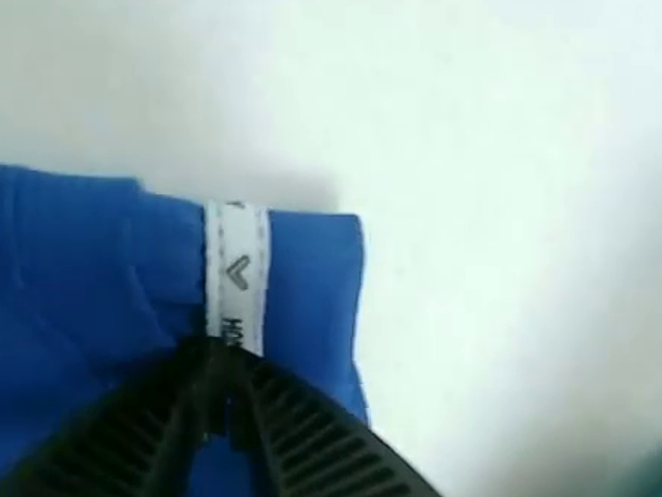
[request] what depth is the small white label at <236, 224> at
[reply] 11.4 centimeters.
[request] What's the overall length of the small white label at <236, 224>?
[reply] 2.6 centimeters.
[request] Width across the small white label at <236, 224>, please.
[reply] 1.0 centimeters.
